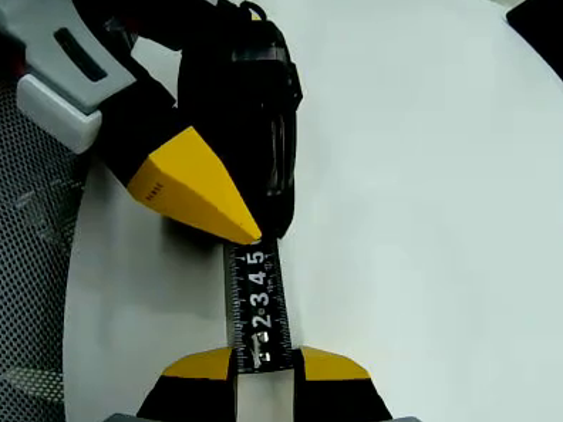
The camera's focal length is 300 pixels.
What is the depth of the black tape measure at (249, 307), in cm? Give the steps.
Real span ≈ 2.3 cm
Endpoints: (228, 310), (285, 303)
Span in pixels = √((285 - 228)² + (310 - 303)²) = 57 px
Distance = focal length · real span / span in pixels = 300 · 2.3 / 57 = 12.1 cm
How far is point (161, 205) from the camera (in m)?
0.101
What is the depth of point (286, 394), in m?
0.113
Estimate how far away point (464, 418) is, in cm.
9.6
